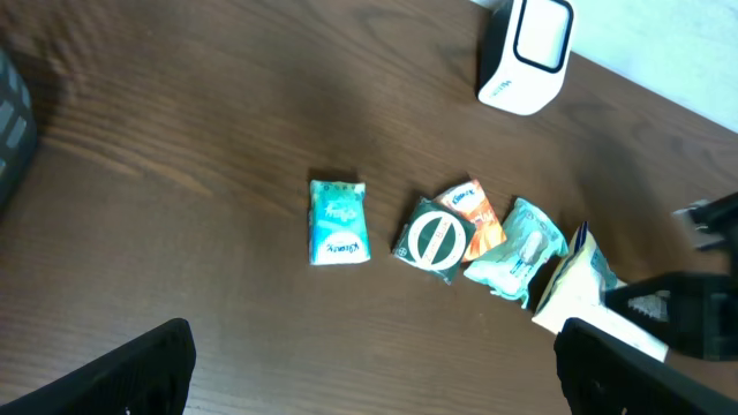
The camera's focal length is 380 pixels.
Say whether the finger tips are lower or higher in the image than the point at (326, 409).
Higher.
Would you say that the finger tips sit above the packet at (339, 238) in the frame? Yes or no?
No.
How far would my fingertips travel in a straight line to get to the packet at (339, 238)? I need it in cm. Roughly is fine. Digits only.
24
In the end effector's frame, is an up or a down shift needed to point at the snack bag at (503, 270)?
down
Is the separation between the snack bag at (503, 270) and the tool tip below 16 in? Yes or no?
Yes.
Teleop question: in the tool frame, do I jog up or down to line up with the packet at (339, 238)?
down
